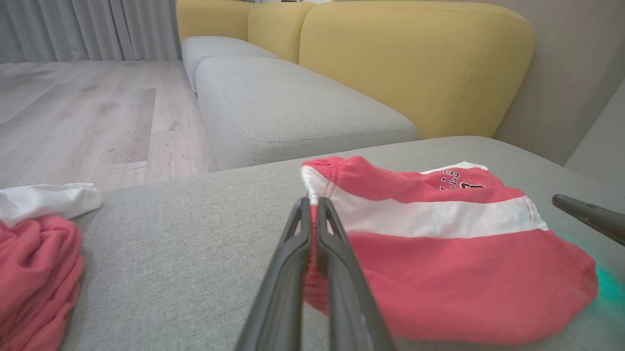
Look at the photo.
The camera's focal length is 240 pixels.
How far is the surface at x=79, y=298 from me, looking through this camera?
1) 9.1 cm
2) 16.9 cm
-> 2
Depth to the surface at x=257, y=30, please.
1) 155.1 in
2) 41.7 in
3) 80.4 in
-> 3
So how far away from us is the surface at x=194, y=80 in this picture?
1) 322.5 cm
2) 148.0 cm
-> 2
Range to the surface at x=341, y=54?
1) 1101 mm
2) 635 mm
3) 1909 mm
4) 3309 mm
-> 1
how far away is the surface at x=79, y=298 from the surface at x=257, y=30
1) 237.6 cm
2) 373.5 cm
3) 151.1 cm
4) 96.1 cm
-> 1
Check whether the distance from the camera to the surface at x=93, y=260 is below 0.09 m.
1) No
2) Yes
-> 1
